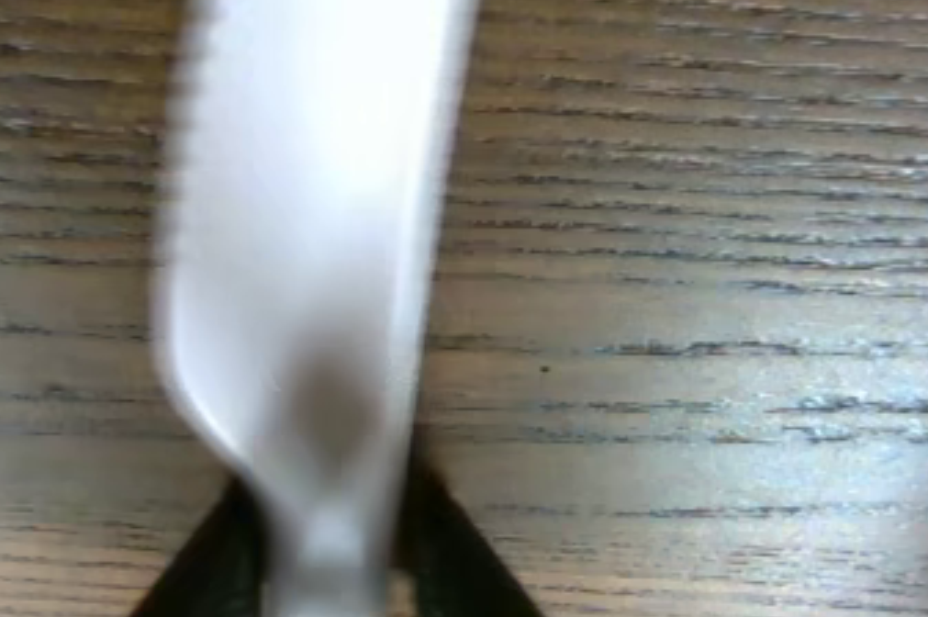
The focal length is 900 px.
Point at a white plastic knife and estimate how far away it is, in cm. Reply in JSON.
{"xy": [331, 17], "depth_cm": 7.4}
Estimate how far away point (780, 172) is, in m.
0.081
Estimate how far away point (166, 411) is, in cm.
9.3
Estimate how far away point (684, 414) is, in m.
0.092
